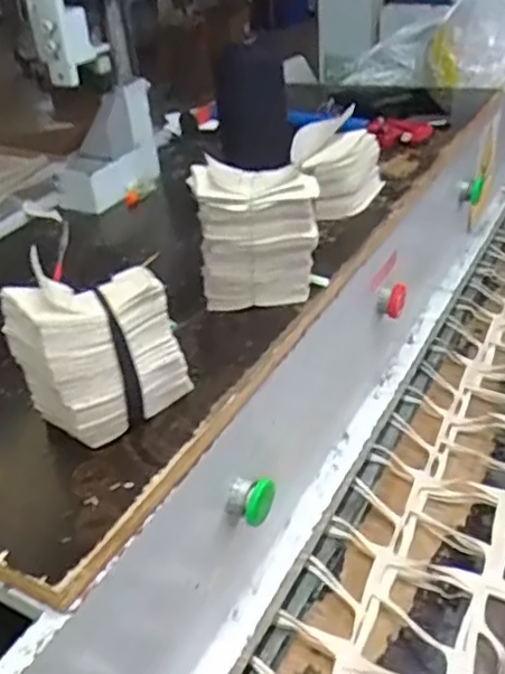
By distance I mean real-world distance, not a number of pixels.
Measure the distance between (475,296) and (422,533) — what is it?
0.470 m

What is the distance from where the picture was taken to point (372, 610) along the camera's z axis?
65.6 centimetres

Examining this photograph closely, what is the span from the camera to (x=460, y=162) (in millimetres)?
981

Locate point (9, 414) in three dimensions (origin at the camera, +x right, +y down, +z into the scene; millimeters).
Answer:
(-181, 58, 526)

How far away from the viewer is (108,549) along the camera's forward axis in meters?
0.424

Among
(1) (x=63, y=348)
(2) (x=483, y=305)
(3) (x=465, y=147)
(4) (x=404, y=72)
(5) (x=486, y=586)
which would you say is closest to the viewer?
(1) (x=63, y=348)

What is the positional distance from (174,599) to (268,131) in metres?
0.501

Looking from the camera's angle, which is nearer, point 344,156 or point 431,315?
point 344,156

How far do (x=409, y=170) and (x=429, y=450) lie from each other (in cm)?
34.1

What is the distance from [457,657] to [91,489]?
350mm

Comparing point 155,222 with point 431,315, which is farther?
point 431,315

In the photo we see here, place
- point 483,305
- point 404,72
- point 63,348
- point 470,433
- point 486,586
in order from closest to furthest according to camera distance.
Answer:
point 63,348
point 486,586
point 470,433
point 483,305
point 404,72

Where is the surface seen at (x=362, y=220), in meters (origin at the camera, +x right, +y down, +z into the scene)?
(0.119, -0.127, 0.770)

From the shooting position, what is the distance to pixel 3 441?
50.6 centimetres

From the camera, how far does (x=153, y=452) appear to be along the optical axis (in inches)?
18.85

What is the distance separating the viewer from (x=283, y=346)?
0.572m

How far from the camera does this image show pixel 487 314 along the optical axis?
1057 millimetres

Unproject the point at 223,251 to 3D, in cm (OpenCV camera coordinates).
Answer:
(-2.4, -7.2, 59.2)

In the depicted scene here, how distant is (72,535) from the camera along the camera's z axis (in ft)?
1.399

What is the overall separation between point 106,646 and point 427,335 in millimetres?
539

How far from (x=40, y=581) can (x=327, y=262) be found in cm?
43.4

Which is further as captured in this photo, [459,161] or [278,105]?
[459,161]

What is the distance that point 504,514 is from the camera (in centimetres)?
71.2
